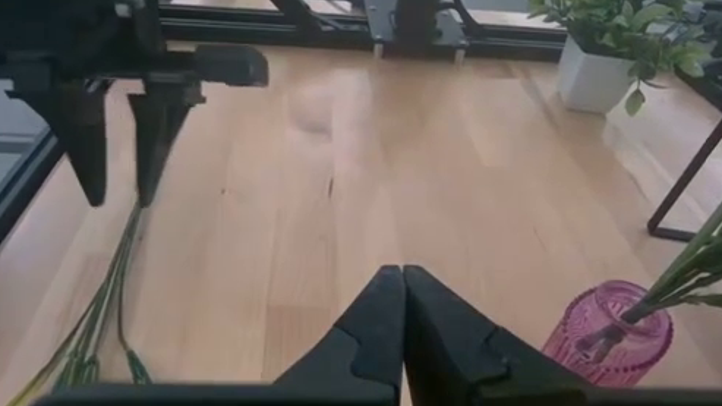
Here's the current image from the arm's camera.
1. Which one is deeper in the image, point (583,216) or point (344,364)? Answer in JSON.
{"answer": "point (583,216)"}
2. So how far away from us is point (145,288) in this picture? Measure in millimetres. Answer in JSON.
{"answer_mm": 306}
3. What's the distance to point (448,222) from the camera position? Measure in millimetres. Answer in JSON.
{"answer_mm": 383}
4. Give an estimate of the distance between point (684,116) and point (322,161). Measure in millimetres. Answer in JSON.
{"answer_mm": 437}
